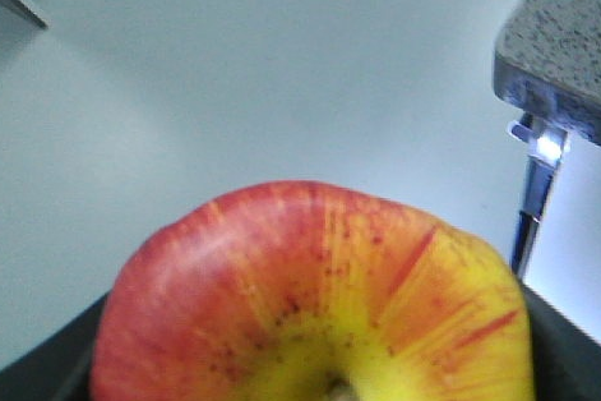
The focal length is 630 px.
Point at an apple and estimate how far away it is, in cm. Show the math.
Position in the image: (308, 335)
Opposite edges: (98, 335), (528, 335)
Span in the image = 528 − 98 = 430 px
True span ≈ 6.0 cm
Depth = focal length × true span ÷ span in the image = 630 × 6.0 ÷ 430 = 8.8 cm
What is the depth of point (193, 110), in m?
1.323
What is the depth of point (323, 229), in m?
0.089
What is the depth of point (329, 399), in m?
0.088
